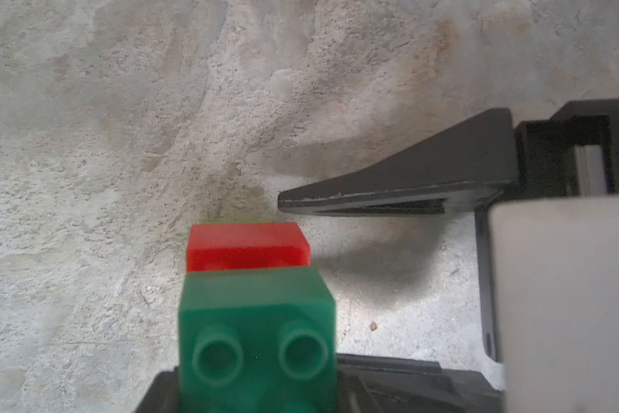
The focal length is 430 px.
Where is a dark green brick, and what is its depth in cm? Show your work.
Location: (258, 318)
Edges: (180, 390), (334, 388)
Size in pixels = sqrt((334 - 180)^2 + (390 - 388)^2) = 154 px
Real size: about 2.8 cm
Distance from the camera = focal length * real size / size in pixels = 430 * 2.8 / 154 = 7.8 cm
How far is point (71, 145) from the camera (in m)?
0.168
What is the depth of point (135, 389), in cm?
18.6
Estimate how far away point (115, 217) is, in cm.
17.4
